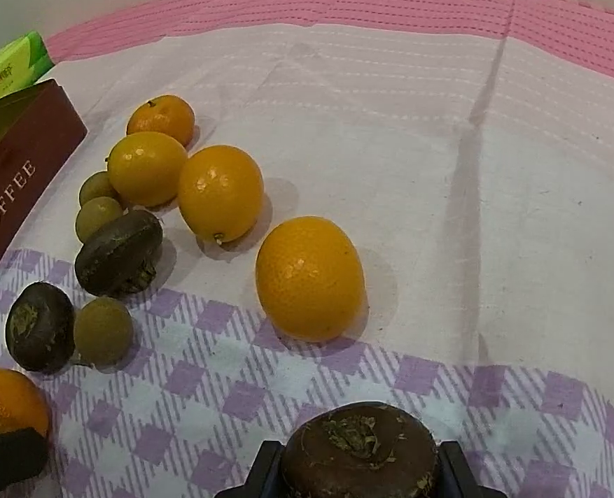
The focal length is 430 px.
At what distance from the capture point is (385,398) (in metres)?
0.126

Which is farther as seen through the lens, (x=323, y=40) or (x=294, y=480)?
(x=323, y=40)

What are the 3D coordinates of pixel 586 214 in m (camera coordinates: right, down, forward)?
(0.115, -0.020, 0.154)

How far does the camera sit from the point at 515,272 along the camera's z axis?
0.456ft

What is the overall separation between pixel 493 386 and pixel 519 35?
270 mm

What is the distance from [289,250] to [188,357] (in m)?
0.057

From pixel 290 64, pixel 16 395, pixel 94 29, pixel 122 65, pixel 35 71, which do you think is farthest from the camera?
pixel 94 29

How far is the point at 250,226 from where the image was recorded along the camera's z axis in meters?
0.173

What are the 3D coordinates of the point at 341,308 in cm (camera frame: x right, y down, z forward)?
(1.0, 1.8, 12.8)

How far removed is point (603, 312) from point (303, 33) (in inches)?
10.99

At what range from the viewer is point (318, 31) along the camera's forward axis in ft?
0.987

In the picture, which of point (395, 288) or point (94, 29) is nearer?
point (395, 288)

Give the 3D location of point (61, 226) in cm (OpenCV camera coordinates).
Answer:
(-13.9, -1.9, 21.7)

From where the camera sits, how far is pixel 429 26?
284mm

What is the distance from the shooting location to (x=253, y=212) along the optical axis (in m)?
0.169

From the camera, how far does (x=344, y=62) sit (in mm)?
260

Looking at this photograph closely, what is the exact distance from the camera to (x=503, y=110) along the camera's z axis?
201 millimetres

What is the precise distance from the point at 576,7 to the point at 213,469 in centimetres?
44.0

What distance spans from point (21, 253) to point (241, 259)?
0.472ft

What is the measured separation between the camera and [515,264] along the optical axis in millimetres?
141

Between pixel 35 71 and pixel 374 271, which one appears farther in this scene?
pixel 35 71

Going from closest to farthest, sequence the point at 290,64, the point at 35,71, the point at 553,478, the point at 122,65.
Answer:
the point at 553,478 < the point at 290,64 < the point at 122,65 < the point at 35,71

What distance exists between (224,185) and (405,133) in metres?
0.094
